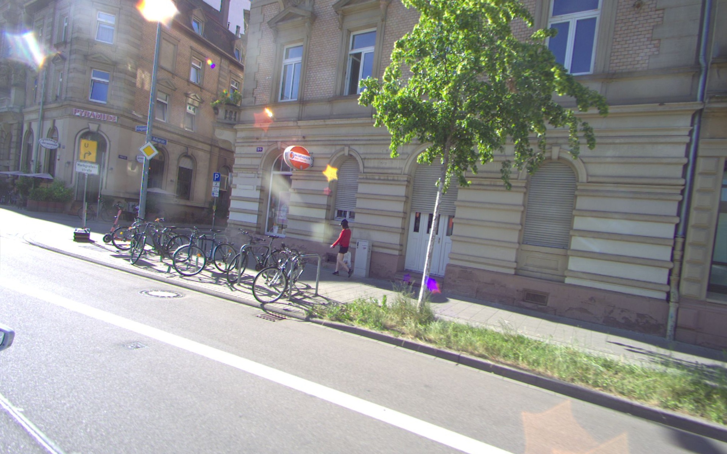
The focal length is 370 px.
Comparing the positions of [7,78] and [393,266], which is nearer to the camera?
[393,266]

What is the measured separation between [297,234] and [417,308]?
23.1ft

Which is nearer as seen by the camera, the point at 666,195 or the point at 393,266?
the point at 666,195

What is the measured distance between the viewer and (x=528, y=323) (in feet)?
24.7

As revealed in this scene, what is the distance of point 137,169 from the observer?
24.6 meters

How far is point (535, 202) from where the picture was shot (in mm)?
9209

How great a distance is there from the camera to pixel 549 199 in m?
9.05

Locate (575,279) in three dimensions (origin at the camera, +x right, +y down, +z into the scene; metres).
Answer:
(4.73, 0.90, 8.40)

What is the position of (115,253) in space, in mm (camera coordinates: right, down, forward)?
(-6818, 419, 10200)

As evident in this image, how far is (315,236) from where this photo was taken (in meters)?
12.3

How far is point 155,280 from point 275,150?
6951 mm

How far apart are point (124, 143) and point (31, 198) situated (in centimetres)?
562

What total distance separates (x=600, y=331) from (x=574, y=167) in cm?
357

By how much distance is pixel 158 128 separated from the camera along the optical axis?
83.4 feet

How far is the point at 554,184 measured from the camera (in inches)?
356

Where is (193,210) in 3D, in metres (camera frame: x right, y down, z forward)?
(-13.33, -2.02, 29.00)

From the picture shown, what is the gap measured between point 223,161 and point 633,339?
100ft

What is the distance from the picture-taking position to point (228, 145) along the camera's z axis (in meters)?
16.4

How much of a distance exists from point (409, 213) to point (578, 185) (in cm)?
430

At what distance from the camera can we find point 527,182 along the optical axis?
8.96 m

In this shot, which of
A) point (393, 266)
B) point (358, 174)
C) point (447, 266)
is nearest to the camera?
point (447, 266)

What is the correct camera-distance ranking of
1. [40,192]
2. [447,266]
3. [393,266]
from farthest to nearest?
[40,192], [393,266], [447,266]

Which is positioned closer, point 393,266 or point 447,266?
point 447,266
